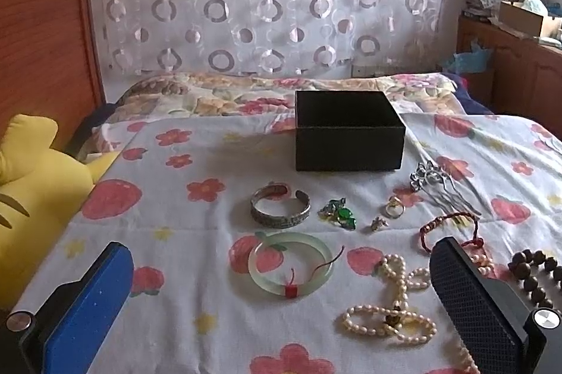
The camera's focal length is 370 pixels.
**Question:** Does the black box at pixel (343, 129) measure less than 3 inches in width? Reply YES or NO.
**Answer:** NO

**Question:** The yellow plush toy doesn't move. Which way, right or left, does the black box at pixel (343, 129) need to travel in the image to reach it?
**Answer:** left

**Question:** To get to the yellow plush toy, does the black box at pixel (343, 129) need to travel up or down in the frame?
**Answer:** down

